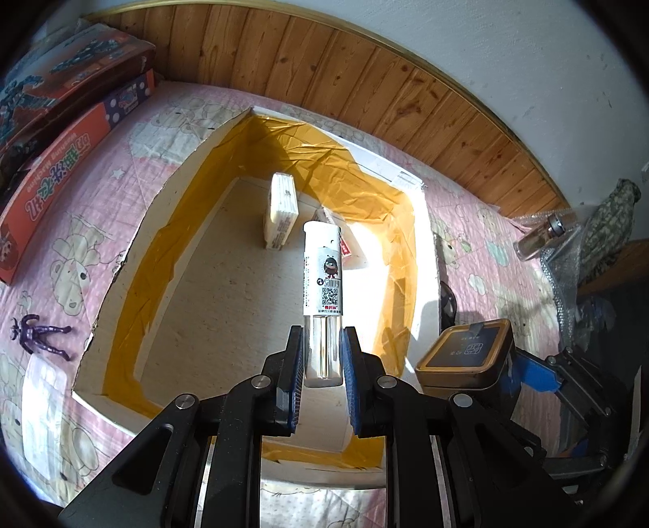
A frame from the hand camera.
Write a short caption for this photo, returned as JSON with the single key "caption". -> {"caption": "A black gripper at a clear, white-labelled tube over an open box on a pink patterned cloth"}
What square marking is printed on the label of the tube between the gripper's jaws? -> The label has a QR code printed on it.
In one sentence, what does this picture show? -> A black two-jawed gripper is positioned around a clear tube with a white label above an open box edged with yellow tape, with a small figure, a tin and colourful boxes on the pink patterned cloth around it.
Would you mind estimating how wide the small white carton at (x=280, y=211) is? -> 1.2 inches
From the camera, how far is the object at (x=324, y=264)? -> 4.7 inches
